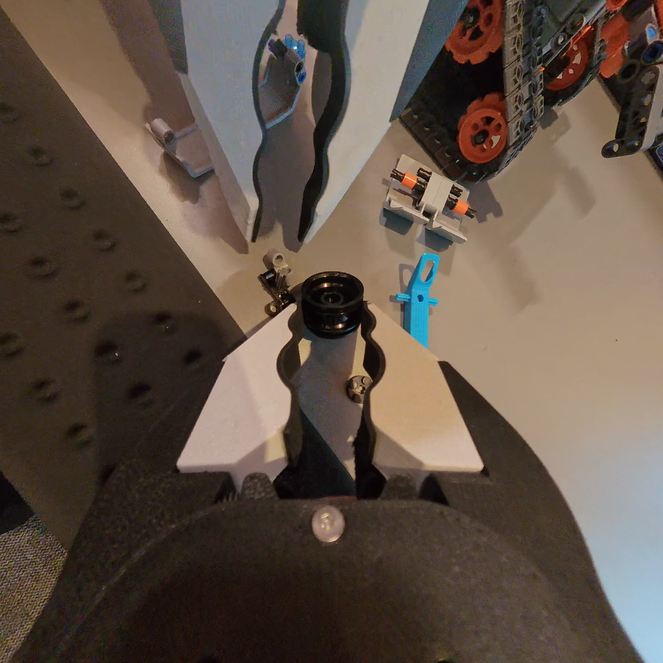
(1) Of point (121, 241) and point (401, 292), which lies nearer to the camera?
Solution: Point (121, 241).
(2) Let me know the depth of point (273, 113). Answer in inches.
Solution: 6.6 inches.
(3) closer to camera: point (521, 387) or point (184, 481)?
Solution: Point (184, 481).
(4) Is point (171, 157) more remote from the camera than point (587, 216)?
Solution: No.
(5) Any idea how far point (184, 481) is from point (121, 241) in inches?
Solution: 4.5 inches.
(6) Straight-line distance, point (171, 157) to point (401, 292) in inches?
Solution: 5.7 inches.
